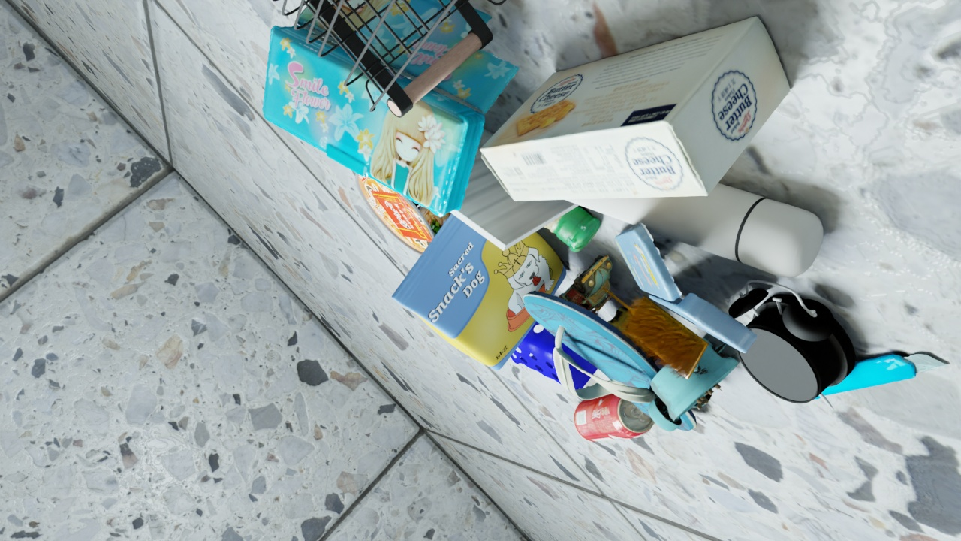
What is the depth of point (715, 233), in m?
0.530
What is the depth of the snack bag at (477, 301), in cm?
77.0
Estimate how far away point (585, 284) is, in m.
0.755
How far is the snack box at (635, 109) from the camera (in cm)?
49.4
